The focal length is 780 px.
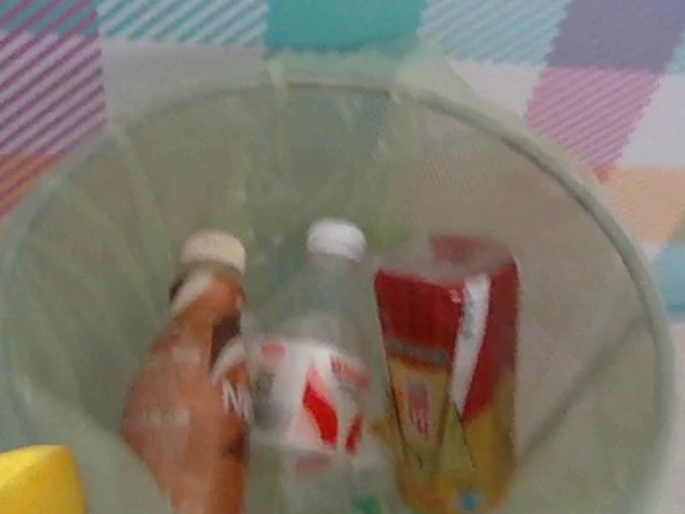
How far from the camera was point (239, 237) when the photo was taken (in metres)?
0.43

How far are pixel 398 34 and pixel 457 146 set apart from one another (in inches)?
3.79

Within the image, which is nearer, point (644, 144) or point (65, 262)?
point (65, 262)

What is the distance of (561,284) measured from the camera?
37.5cm

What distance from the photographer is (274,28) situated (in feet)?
1.41

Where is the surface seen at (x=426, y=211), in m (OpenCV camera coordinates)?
(0.046, -0.025, 0.415)

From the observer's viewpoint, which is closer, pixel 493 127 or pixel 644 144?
pixel 493 127

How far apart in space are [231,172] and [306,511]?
0.17m

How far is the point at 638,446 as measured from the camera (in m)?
0.30

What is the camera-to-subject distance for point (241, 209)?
1.366 feet

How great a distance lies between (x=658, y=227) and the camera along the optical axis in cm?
61.7

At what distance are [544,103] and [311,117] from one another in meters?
0.19

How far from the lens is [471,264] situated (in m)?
0.38

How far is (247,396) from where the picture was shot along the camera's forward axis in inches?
14.38

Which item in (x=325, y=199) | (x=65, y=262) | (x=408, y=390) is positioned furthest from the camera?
(x=325, y=199)

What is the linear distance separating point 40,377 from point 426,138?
0.677 feet

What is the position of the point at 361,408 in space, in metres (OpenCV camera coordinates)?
(0.011, 0.077, 0.404)
